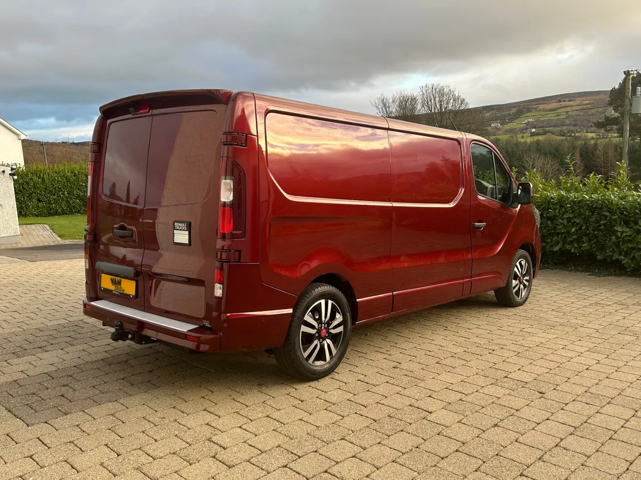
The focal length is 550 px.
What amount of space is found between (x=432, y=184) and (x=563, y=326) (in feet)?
7.44

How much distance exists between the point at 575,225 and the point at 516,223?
13.3 feet

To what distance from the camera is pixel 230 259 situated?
12.1 feet

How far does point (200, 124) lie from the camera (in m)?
3.96

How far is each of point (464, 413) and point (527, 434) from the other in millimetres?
445

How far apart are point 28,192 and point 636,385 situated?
29.5 m

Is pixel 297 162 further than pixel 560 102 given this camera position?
No

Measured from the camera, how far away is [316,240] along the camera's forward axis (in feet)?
13.9

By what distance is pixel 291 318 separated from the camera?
4.08m

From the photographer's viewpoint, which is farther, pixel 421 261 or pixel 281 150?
pixel 421 261

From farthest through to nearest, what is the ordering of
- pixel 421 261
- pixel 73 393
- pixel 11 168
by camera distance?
pixel 11 168
pixel 421 261
pixel 73 393

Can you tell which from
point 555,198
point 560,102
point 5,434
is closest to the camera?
point 5,434

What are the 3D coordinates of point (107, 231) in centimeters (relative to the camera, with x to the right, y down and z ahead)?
(-179, -7, 458)

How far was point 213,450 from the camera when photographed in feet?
10.5

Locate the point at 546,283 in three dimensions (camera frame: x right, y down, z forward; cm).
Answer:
(366, 71, 888)

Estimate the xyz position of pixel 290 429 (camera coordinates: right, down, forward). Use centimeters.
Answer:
(-19, 121, 349)

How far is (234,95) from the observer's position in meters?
3.78

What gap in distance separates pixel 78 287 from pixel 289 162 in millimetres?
5972

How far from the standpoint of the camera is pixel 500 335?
5.74 metres

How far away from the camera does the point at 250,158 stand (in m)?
3.74

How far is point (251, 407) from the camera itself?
386 centimetres

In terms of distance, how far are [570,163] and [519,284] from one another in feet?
20.6

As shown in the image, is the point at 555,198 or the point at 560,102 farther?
the point at 560,102
